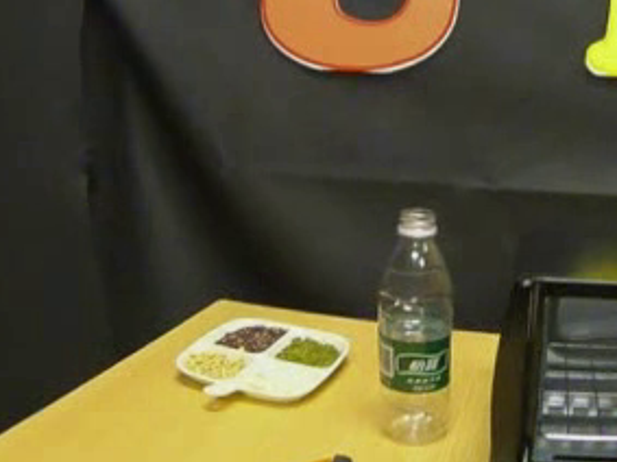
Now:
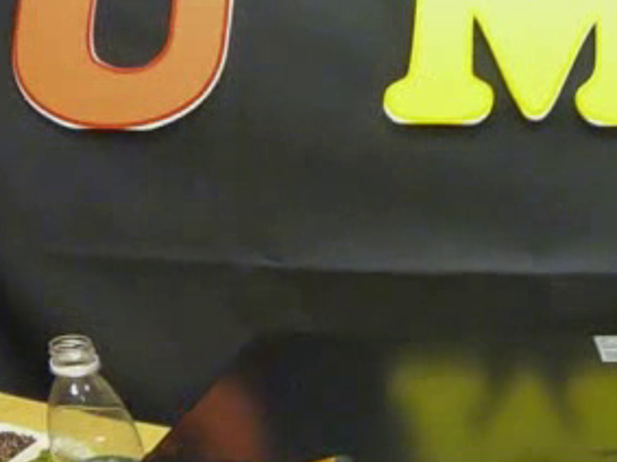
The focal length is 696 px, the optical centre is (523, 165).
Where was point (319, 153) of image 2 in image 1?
[529, 97]
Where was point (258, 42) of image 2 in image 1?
[481, 6]
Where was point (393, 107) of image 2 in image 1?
[592, 63]
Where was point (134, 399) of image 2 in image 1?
[350, 301]
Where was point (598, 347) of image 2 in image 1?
out of view
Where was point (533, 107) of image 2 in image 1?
out of view
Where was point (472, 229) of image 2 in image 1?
out of view
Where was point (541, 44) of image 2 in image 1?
out of view
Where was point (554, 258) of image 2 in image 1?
out of view
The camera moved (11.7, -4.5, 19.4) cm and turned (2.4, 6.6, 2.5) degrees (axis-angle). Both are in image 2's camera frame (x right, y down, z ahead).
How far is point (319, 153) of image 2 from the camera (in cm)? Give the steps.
Same point in image 1: (529, 97)
Lens distortion: too large to triangulate
Depth ≈ 68.7 cm
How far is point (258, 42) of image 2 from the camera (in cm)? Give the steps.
Same point in image 1: (481, 6)
Lens distortion: too large to triangulate
Depth ≈ 68.2 cm
